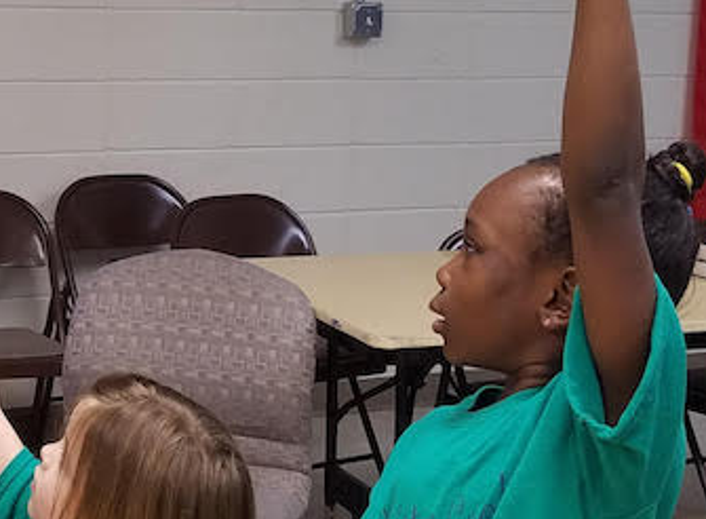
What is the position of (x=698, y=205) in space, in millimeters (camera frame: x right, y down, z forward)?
(1227, -196, 5951)

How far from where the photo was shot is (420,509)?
1565mm

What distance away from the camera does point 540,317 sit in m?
1.54

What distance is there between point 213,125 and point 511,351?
11.9ft

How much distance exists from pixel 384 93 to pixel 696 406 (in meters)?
1.65

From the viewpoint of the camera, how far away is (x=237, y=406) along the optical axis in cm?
325

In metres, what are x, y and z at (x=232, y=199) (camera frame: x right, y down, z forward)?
(-0.36, -0.18, 4.82)

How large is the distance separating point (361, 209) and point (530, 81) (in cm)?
77

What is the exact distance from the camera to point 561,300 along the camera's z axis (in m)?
1.54

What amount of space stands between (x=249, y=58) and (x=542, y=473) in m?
3.78

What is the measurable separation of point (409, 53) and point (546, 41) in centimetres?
54

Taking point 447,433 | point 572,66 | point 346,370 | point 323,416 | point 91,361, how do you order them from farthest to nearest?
point 323,416 > point 346,370 > point 91,361 > point 447,433 > point 572,66

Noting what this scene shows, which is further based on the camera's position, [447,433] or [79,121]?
[79,121]

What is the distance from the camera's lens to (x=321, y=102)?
5.28 metres

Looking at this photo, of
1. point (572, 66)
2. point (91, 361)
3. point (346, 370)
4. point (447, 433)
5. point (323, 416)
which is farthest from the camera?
point (323, 416)

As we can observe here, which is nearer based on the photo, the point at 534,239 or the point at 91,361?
the point at 534,239

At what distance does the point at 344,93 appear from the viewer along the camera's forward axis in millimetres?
5317

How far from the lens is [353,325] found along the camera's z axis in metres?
3.57

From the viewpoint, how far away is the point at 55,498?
1.76m

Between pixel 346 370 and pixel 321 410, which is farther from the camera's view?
pixel 321 410

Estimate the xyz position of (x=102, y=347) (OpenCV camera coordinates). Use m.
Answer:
(-0.49, 0.17, 3.19)

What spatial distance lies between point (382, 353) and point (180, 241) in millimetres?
1197

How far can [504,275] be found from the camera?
60.7 inches
